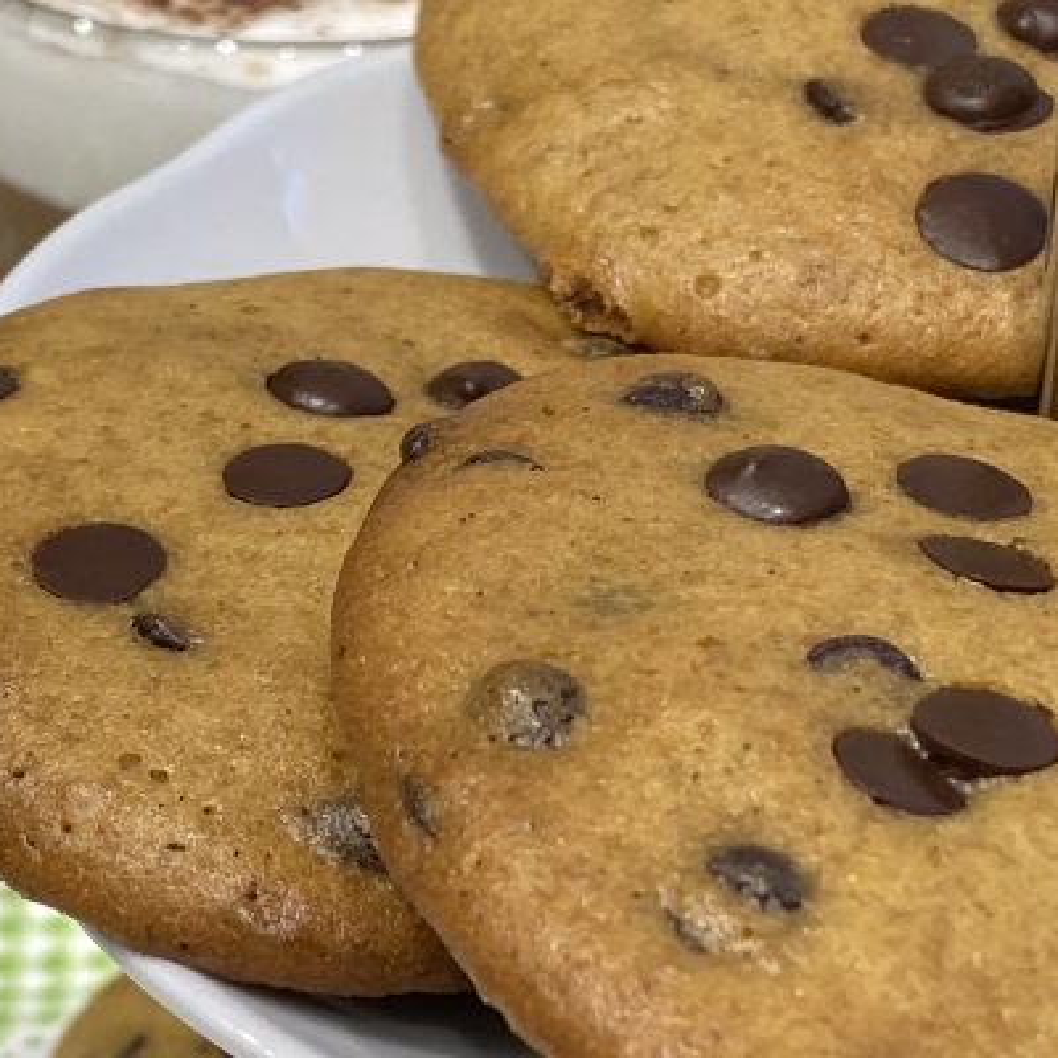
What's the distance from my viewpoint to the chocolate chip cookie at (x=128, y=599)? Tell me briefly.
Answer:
The camera is 28.2 centimetres from the chocolate chip cookie at (x=128, y=599).
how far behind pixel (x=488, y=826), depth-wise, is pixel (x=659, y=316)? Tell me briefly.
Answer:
About 6.0 centimetres further away.
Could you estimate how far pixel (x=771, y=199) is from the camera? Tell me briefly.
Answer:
It's about 31.0 centimetres away.
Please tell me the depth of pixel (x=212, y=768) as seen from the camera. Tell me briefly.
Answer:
I'd say 27.0 centimetres.
